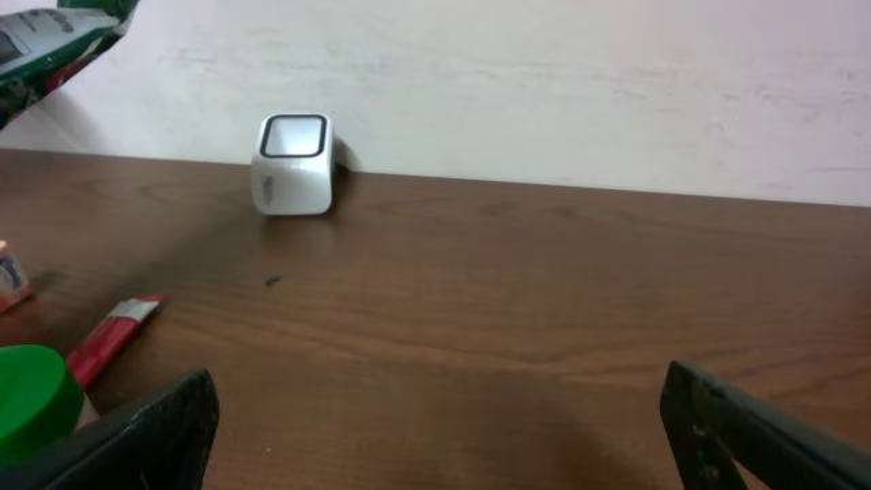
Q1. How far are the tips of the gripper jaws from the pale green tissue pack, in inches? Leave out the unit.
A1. 11.2

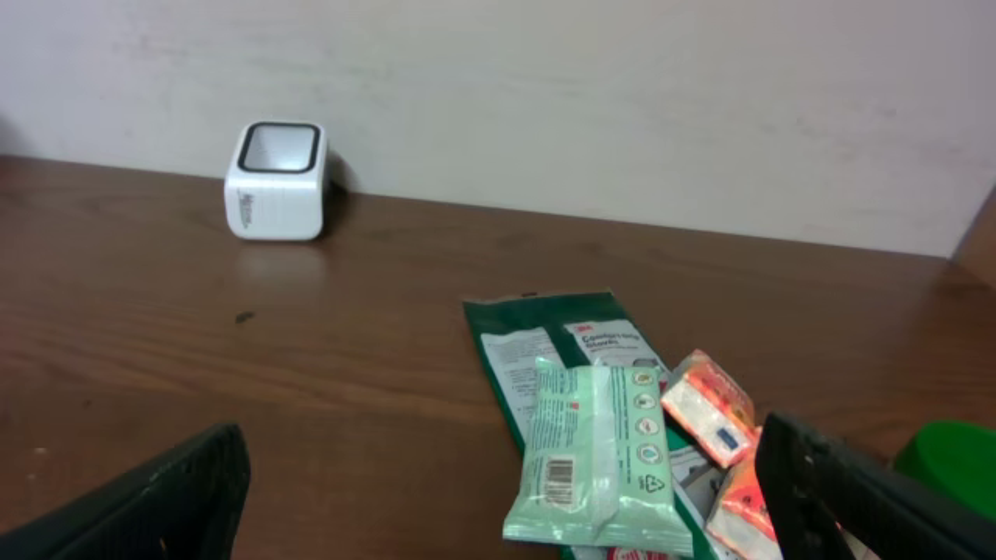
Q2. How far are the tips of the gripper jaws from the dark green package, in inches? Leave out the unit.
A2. 12.2

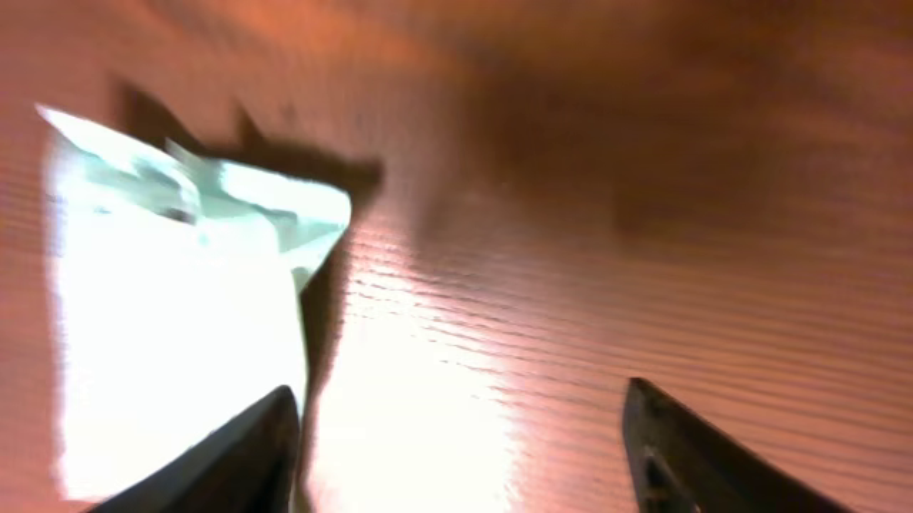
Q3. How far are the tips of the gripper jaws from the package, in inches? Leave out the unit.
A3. 3.5

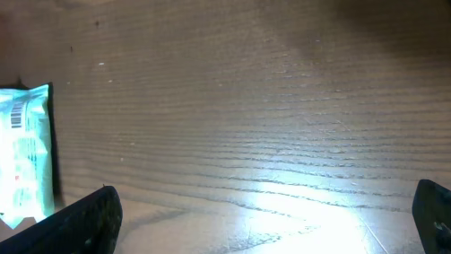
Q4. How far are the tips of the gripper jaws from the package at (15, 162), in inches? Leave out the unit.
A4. 11.3

